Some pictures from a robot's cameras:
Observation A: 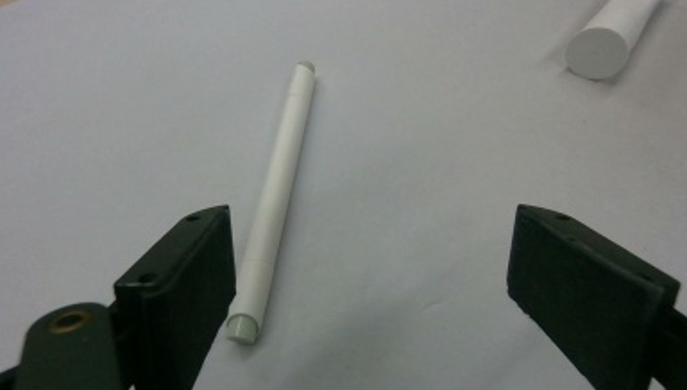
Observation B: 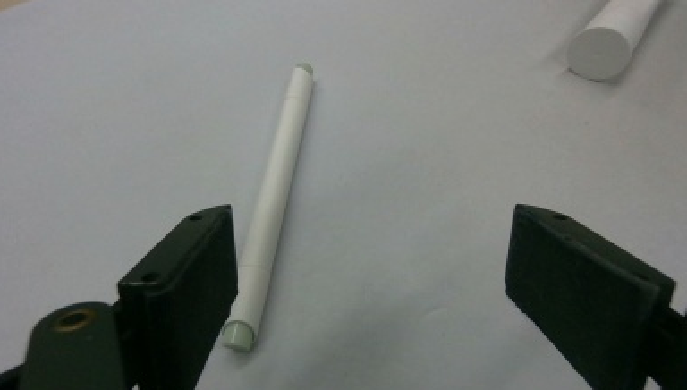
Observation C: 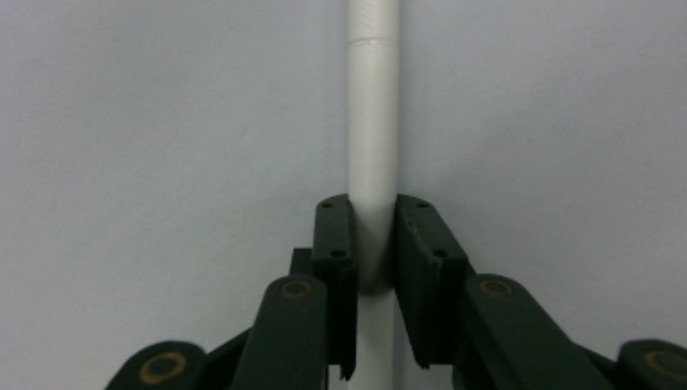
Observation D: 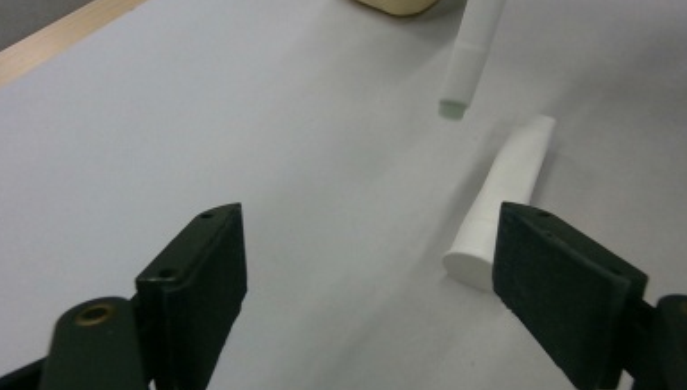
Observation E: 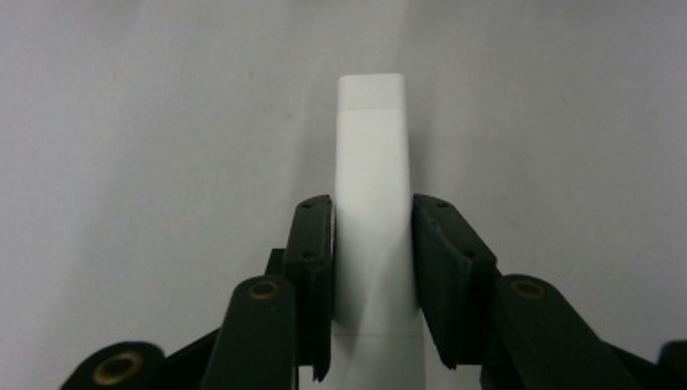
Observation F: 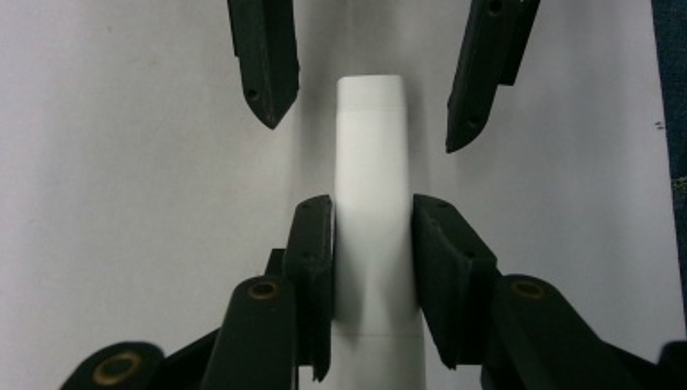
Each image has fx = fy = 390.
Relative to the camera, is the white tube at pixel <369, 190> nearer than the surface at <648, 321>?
yes
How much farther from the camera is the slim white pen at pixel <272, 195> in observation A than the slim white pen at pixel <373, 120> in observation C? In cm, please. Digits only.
8.5
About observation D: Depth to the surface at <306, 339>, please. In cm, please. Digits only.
16.5
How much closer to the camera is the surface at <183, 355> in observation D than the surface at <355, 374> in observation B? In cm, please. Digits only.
6.7
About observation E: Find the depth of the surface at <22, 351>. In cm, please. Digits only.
14.0
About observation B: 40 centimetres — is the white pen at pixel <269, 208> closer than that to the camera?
yes
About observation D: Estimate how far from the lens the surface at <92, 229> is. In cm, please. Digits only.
20.9
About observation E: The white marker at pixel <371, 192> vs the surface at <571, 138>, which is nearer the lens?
white marker at pixel <371, 192>
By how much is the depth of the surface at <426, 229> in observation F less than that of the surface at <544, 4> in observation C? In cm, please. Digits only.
2.3
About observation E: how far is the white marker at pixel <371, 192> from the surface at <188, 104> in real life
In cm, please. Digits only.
10.5
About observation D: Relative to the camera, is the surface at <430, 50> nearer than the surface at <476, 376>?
no
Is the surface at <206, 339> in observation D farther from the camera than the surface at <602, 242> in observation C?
no
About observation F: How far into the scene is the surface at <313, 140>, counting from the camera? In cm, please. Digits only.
14.8
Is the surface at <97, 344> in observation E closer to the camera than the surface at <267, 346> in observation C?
no
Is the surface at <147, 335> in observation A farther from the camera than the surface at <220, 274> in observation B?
no
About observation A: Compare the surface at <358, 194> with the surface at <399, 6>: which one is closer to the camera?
surface at <358, 194>
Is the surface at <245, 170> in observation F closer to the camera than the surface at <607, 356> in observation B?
no
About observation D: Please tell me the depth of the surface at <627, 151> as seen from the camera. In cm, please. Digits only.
19.8
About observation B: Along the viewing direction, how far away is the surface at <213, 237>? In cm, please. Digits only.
8.3
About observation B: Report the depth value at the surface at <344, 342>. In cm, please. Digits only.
13.8
